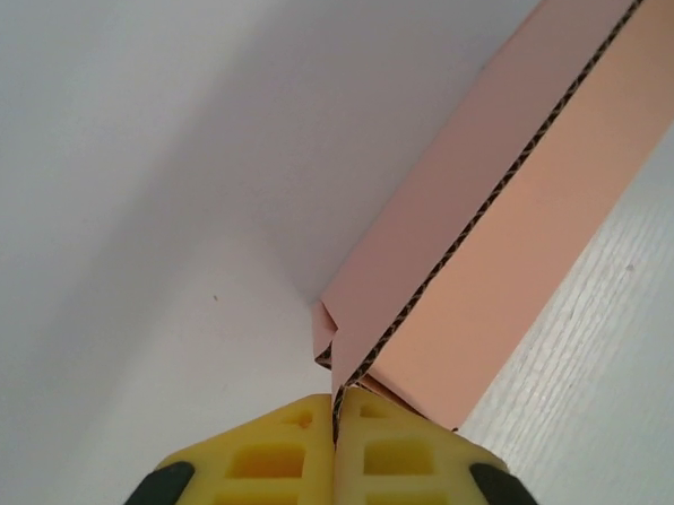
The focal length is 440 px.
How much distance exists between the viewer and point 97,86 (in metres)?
0.217

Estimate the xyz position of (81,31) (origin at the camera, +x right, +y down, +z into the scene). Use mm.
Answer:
(-128, -111, 217)

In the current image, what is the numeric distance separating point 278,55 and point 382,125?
0.063 meters

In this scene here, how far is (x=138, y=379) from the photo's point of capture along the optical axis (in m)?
0.213

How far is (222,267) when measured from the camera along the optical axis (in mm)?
216

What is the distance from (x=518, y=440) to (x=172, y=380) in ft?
0.565

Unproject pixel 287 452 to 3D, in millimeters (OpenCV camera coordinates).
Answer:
(-7, 29, 65)

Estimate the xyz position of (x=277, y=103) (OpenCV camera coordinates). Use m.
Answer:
(-0.030, -0.074, 0.220)

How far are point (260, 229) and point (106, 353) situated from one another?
0.315 feet

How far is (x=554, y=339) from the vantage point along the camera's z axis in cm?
22.1

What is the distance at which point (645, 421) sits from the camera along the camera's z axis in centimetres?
22.0

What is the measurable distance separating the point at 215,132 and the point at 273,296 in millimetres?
86

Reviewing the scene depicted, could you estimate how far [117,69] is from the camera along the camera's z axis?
0.713ft

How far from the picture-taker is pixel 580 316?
0.221 meters

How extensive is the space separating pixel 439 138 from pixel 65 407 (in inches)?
8.75

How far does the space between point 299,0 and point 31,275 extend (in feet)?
0.625

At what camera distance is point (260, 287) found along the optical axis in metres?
0.217

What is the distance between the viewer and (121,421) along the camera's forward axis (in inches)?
8.35
